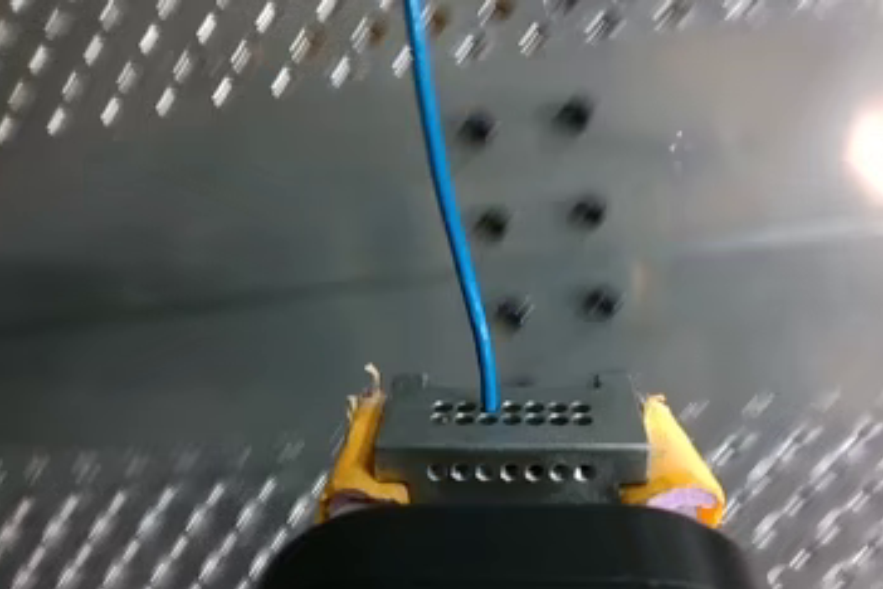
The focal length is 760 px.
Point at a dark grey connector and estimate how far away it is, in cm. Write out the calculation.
Location: (514, 426)
Edges: (376, 437), (645, 437)
Apparent size = 645 − 376 = 269 px
Real size ≈ 4.0 cm
Depth = focal length × real size / apparent size = 760 × 4.0 / 269 = 11.3 cm
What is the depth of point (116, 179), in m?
0.253
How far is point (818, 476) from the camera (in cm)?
24.6
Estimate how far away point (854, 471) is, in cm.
24.4
